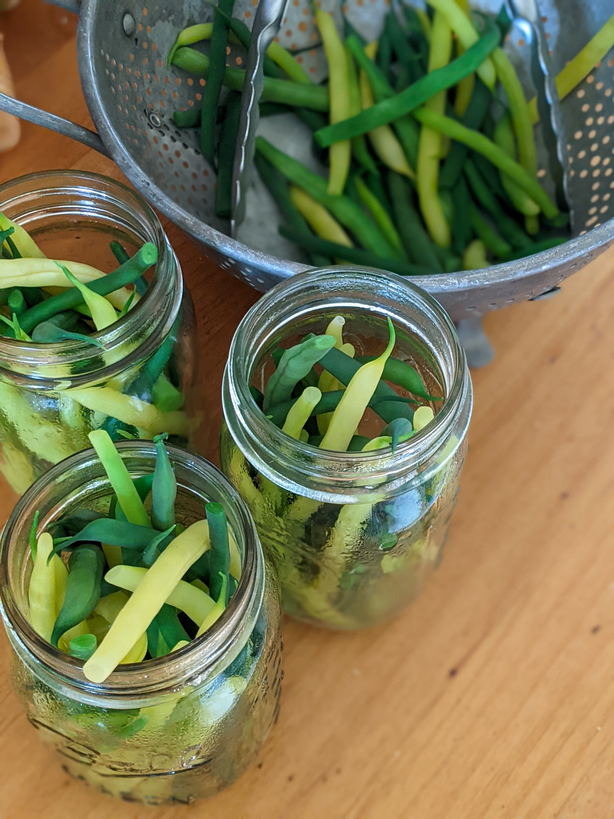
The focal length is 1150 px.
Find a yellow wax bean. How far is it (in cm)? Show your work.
Position in the image: (434, 141)
Edge pixels: (434, 241), (439, 12)
Size in pixels = sqrt((439 - 434)^2 + (241 - 12)^2) = 229 px
Real size: about 10.8 cm
Depth = focal length * real size / size in pixels = 1150 * 10.8 / 229 = 54.2 cm
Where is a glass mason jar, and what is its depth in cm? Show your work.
Position in the image: (348, 497)
Edge pixels: (346, 268), (350, 627)
Size in pixels = sqrt((350 - 346)^2 + (627 - 268)^2) = 359 px
Real size: about 13.0 cm
Depth = focal length * real size / size in pixels = 1150 * 13.0 / 359 = 41.6 cm
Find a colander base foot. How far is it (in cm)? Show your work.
Position in the image: (475, 342)
Edge pixels: (465, 319), (485, 366)
Size in pixels = sqrt((485 - 465)^2 + (366 - 319)^2) = 51 px
Real size: about 2.4 cm
Depth = focal length * real size / size in pixels = 1150 * 2.4 / 51 = 54.1 cm
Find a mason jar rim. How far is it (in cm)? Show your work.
Position in the image: (330, 464)
Edge pixels: (325, 500), (359, 267)
Size in pixels = sqrt((359 - 325)^2 + (500 - 267)^2) = 235 px
Real size: about 8.2 cm
Depth = focal length * real size / size in pixels = 1150 * 8.2 / 235 = 40.1 cm
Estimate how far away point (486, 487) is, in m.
0.507
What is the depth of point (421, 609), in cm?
48.3
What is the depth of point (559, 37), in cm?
54.9
